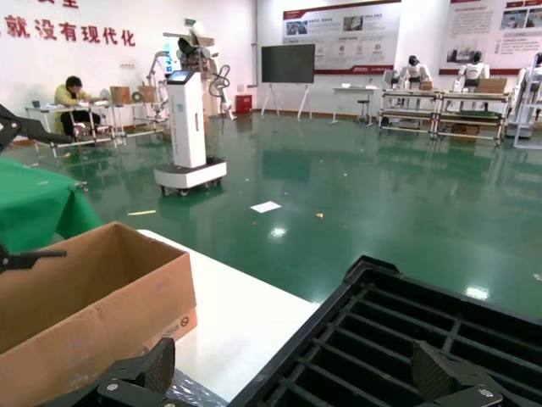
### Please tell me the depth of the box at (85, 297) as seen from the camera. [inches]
27.5 inches from the camera.

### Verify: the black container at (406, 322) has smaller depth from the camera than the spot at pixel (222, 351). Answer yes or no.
Yes.

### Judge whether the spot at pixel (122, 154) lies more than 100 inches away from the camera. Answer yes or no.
Yes.

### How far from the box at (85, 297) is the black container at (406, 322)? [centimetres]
About 63.3 centimetres, straight-line.

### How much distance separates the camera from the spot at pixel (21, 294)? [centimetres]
Its depth is about 59.8 centimetres.

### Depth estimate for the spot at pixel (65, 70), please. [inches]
Depth: 219.2 inches.

